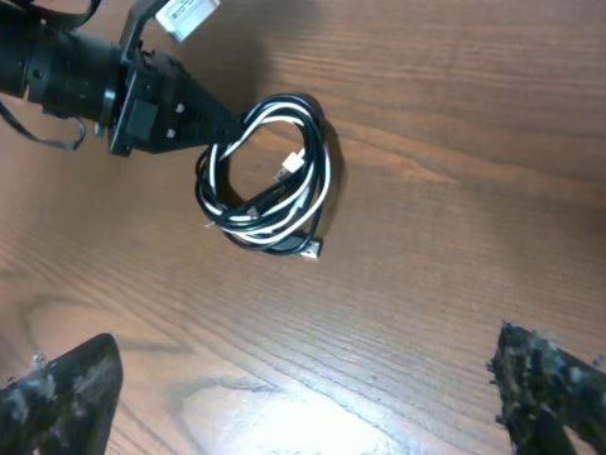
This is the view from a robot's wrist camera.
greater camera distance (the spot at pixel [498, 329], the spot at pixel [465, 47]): the spot at pixel [465, 47]
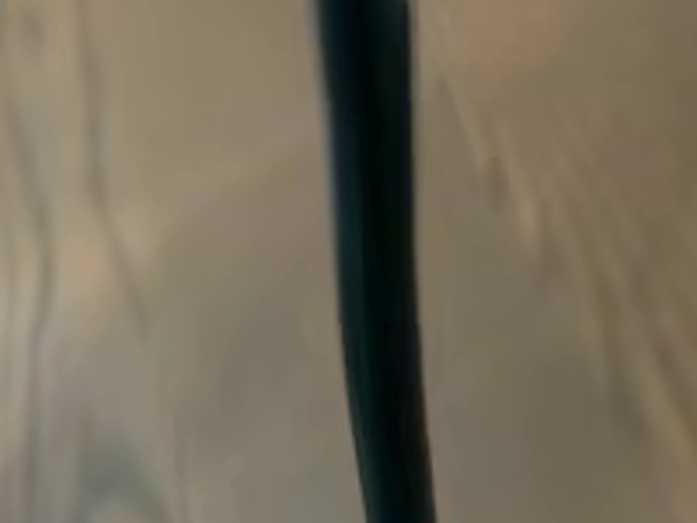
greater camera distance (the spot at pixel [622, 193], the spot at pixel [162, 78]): the spot at pixel [162, 78]
